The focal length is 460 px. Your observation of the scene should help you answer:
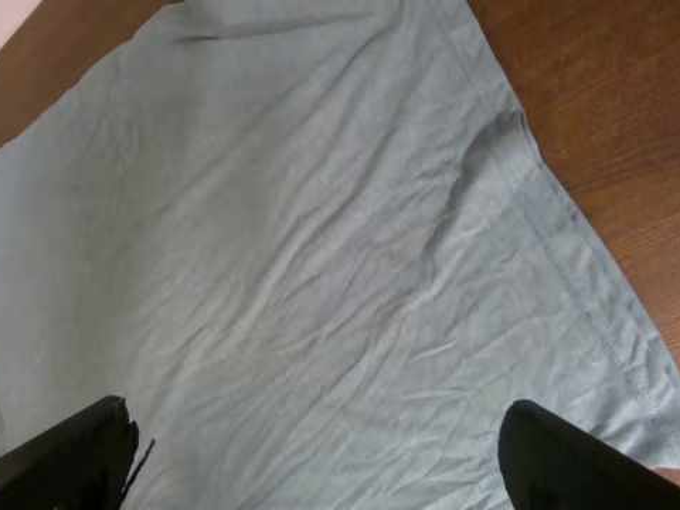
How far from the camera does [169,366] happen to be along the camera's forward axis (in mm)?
404

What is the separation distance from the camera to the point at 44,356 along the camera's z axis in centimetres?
46.2

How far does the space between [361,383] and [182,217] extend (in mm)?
205

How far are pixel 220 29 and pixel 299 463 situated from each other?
0.36 m

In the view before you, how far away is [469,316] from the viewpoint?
12.28 inches

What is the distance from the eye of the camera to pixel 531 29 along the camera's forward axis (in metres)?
0.29

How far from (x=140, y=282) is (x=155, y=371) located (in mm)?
82

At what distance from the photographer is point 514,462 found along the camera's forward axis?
0.300 ft

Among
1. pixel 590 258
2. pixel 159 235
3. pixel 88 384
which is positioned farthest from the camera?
pixel 88 384

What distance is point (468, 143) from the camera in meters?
0.31

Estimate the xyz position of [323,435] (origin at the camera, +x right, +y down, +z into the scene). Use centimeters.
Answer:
(-1.3, 13.9, 35.4)

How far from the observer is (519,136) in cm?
29.6

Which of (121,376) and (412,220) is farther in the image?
(121,376)

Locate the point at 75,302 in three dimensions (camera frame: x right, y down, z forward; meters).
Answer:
(-0.262, 0.047, 0.441)

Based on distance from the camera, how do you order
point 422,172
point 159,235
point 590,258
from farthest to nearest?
point 159,235, point 422,172, point 590,258

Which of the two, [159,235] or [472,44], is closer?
[472,44]

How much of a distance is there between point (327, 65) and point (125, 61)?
0.20 meters

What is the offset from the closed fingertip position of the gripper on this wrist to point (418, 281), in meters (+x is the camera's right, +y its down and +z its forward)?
(0.059, -0.016, 0.228)

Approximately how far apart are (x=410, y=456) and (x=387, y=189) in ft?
0.63

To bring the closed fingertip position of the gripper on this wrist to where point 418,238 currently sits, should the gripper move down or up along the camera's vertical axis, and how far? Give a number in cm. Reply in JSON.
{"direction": "up", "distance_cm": 4.6}

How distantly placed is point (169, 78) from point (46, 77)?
6.23 inches

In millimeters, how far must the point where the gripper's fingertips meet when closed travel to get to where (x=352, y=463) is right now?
281

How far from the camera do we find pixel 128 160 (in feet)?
1.34

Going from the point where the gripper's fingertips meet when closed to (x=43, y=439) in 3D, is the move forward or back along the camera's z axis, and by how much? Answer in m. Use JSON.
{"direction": "back", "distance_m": 0.025}

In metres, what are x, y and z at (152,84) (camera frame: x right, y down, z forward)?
(-0.166, -0.151, 0.396)

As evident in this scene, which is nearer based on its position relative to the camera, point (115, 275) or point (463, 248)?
point (463, 248)

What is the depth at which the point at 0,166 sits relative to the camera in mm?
471
